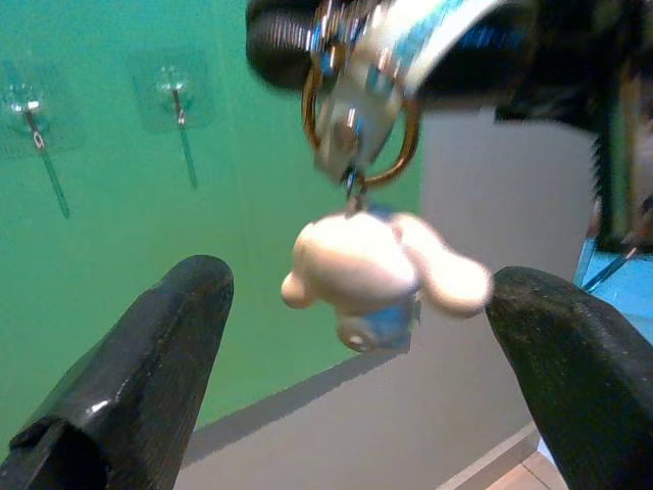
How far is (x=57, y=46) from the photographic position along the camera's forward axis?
266mm

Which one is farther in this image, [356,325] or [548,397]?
[356,325]

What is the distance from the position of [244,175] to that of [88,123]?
4.81 inches

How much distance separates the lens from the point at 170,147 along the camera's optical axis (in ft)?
1.057

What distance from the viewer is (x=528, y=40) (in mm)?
84

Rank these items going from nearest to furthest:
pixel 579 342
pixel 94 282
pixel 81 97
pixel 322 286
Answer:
pixel 579 342 < pixel 322 286 < pixel 81 97 < pixel 94 282

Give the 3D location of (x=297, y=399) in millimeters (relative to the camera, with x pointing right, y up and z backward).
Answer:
(-42, -192, -516)

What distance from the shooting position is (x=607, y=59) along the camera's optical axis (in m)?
0.086

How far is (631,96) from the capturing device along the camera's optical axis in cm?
8.4

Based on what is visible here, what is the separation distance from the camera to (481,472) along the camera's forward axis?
2.876ft

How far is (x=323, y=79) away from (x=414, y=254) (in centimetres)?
4.3

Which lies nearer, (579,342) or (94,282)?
(579,342)

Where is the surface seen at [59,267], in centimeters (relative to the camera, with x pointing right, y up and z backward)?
(-21.0, -1.7, -31.6)

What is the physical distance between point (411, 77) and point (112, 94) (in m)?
0.285

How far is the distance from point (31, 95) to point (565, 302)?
0.328m

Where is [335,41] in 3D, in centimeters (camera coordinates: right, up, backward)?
(0.1, 4.1, -8.2)

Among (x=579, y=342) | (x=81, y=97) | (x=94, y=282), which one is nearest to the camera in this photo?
(x=579, y=342)

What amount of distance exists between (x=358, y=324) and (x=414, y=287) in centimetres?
1.8

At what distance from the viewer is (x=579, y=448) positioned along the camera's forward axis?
7.0 centimetres

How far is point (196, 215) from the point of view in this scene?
1.159 feet

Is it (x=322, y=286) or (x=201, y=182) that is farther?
(x=201, y=182)

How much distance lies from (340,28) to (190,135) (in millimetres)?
273

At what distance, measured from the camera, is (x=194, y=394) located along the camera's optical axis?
78 millimetres
